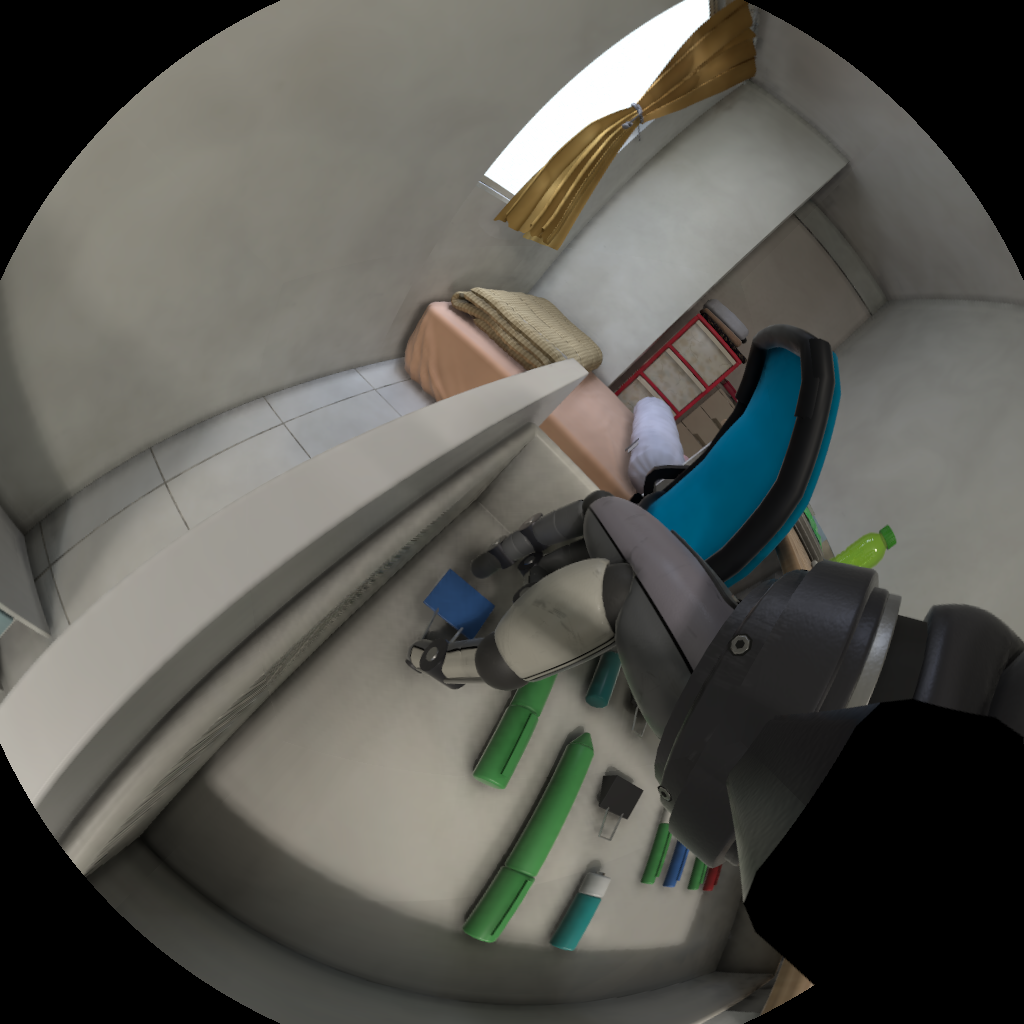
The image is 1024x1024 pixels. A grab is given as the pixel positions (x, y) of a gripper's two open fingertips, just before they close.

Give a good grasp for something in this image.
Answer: [[504, 818], [558, 844]]

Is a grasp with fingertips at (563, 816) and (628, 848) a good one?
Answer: No

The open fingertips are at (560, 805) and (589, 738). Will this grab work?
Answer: No

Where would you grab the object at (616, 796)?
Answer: [[602, 831], [624, 767]]

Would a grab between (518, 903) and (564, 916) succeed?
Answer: No

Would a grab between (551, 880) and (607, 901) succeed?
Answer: Yes

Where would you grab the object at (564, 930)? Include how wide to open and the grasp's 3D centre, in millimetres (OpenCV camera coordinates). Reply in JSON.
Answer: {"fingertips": [[545, 959], [598, 852]], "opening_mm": 72, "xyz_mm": [31, 197, 81]}

